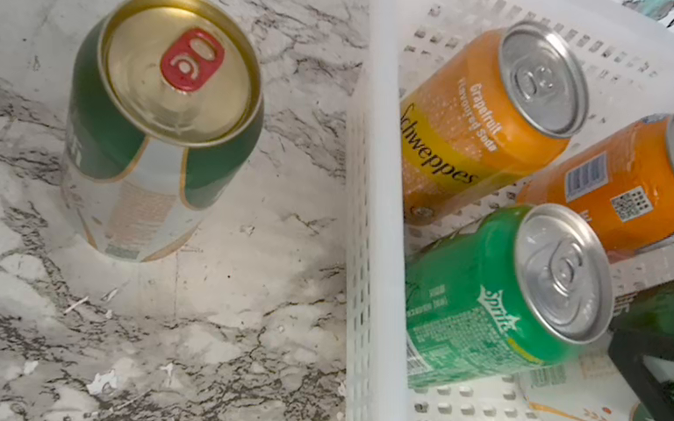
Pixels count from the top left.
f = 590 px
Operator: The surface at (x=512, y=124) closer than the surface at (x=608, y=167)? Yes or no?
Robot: yes
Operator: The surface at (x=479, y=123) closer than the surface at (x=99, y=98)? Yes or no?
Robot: no
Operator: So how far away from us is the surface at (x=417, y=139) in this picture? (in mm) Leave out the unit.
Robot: 290
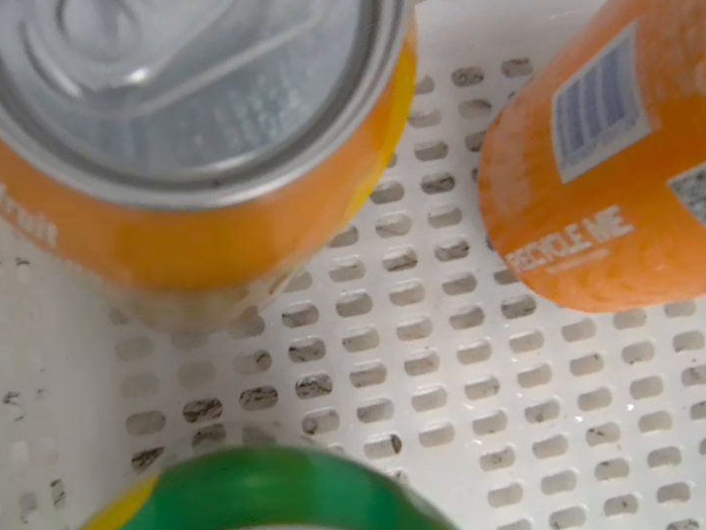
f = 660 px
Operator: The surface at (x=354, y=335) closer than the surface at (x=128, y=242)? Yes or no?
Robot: no
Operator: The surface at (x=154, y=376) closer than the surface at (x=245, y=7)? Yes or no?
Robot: no
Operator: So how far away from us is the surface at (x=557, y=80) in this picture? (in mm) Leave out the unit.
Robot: 155
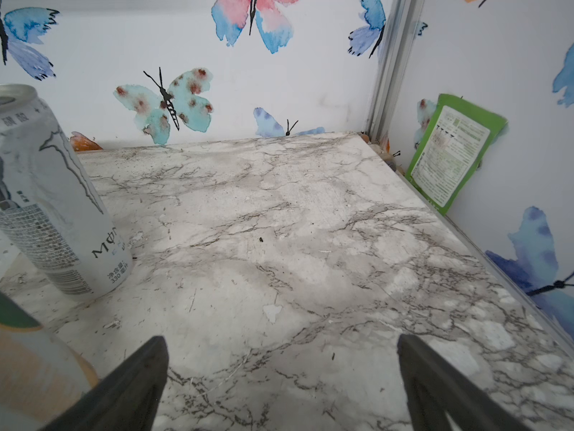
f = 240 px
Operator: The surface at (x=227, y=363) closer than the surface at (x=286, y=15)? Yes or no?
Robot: yes
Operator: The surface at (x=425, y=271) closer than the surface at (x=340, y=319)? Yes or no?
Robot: no
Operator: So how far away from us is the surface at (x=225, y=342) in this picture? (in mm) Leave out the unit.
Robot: 181
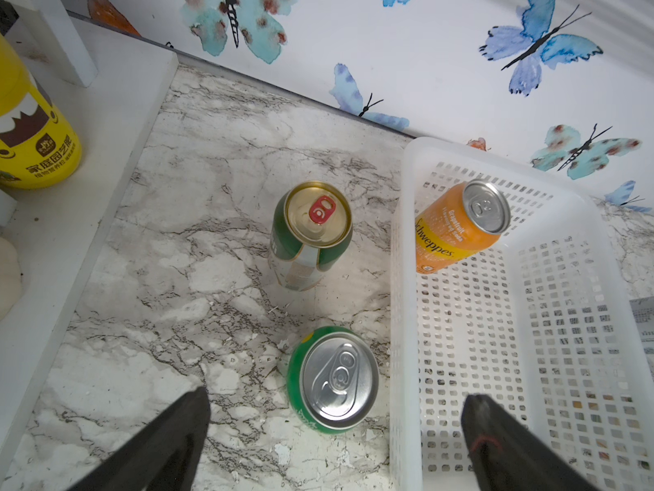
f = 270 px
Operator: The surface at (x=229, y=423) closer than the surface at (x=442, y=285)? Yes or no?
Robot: yes
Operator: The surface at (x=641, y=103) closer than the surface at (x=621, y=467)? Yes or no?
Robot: no
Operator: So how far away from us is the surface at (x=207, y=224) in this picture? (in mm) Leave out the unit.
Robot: 302
